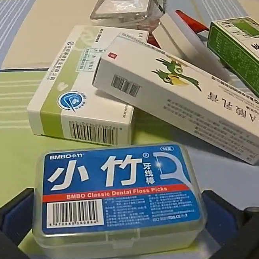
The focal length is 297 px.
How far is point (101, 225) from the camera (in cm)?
12.5
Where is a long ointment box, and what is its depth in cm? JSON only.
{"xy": [185, 104], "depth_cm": 17.8}
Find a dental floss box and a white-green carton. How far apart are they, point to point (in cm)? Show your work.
Dental floss box: at (119, 194), depth: about 13.6 cm
White-green carton: at (83, 91), depth: about 20.4 cm
Gap across the image: about 6.1 cm
Depth gap = 20.4 - 13.6 = 6.8 cm
Straight-line distance = sqrt(gap across the image^2 + depth gap^2) = sqrt(6.1^2 + 6.8^2) = 9.1 cm
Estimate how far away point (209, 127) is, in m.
0.182
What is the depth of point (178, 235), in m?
0.130
